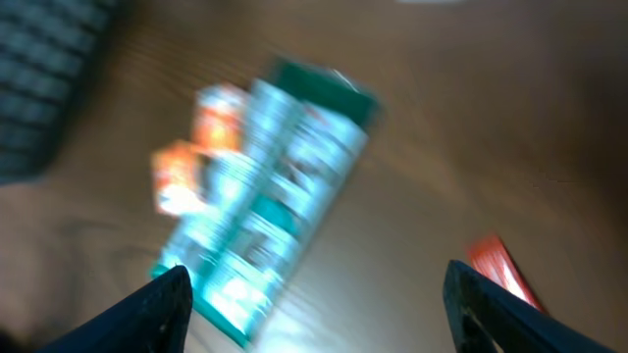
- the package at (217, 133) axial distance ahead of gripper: 26.3cm.
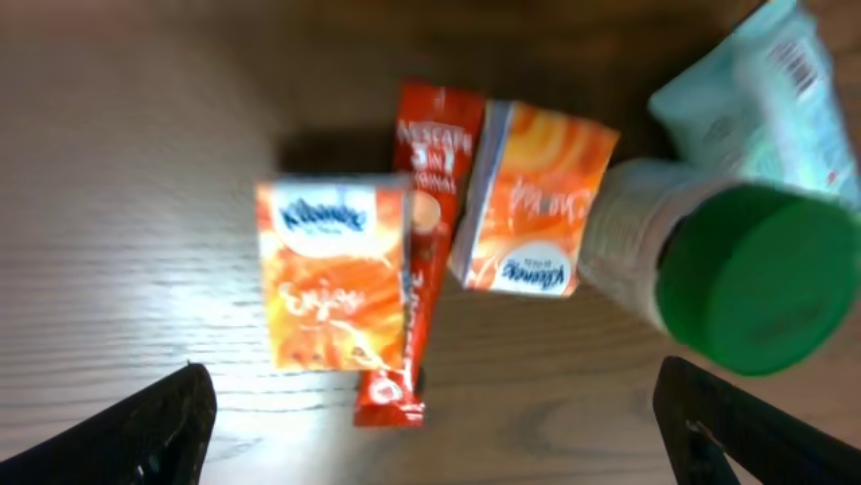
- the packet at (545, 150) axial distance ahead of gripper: 9.3cm.
